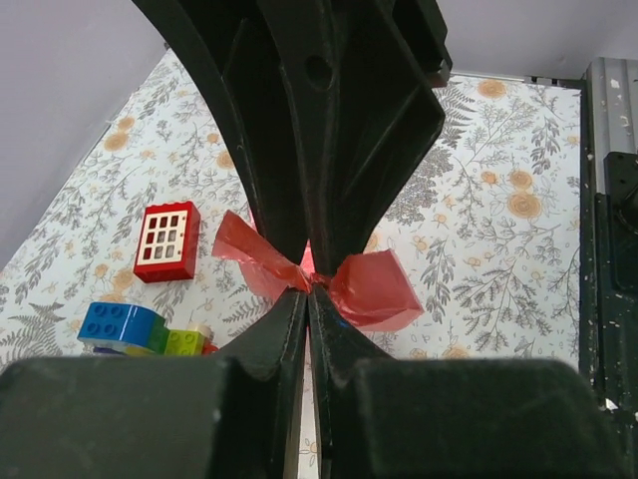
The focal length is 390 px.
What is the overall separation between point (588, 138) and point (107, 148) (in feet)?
2.339

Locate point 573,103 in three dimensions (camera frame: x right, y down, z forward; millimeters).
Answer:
(382, -203, 562)

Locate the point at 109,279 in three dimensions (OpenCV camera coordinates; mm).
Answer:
(-258, 47, 497)

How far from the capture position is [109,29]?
2.086 feet

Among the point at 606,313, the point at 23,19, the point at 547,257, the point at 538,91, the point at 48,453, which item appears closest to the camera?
the point at 48,453

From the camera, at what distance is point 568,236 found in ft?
1.508

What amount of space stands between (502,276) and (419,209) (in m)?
0.128

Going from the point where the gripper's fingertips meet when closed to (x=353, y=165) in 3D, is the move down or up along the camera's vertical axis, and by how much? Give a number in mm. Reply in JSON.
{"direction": "up", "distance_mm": 45}

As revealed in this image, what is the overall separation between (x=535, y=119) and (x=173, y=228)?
522 mm

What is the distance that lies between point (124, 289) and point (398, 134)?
1.467ft

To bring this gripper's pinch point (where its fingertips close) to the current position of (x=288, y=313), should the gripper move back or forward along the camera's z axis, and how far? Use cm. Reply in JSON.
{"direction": "back", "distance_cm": 4.2}

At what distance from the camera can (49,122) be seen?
1.872 feet

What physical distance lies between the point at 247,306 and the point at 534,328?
31.6 cm

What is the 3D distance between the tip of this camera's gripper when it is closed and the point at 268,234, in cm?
2.6

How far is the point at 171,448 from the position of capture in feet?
0.101

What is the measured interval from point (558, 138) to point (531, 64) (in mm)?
169

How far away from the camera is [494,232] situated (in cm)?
47.3

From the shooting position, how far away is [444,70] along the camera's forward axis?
14.2 centimetres

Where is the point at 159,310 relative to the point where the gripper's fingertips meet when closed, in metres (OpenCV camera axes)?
(-0.182, 0.063, 0.319)

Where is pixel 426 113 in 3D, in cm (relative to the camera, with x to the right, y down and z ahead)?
(4.2, -4.7, 14.1)

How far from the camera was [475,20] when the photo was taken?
0.590 meters

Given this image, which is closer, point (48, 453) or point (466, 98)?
point (48, 453)

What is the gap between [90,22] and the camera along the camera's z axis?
0.602m

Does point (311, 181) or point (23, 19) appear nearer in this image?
point (311, 181)

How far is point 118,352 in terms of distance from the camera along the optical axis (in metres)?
0.366

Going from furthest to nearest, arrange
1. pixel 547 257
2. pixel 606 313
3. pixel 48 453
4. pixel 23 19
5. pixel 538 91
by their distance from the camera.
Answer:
pixel 538 91
pixel 23 19
pixel 547 257
pixel 606 313
pixel 48 453
